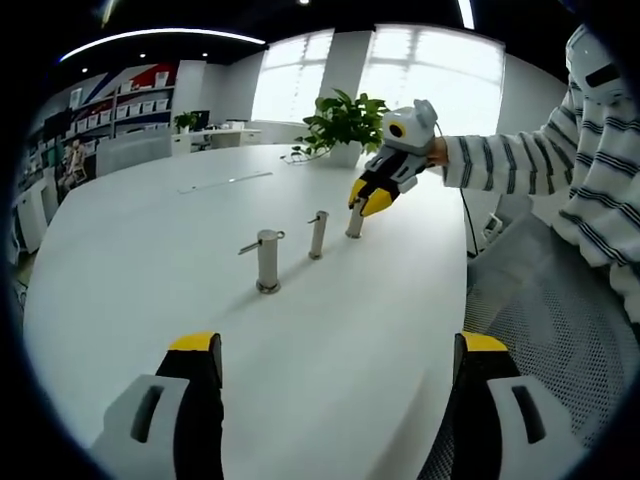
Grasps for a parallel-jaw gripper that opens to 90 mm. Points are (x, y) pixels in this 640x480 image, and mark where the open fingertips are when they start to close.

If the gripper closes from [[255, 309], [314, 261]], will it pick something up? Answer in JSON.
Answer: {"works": false, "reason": "misses"}

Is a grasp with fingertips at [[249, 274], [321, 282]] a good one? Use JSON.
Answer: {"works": false, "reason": "finger_hits_object"}

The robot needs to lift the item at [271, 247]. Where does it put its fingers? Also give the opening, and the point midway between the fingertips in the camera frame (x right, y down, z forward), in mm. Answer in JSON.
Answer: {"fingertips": [[232, 258], [297, 266]], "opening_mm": 66, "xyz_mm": [-68, 18, 197]}

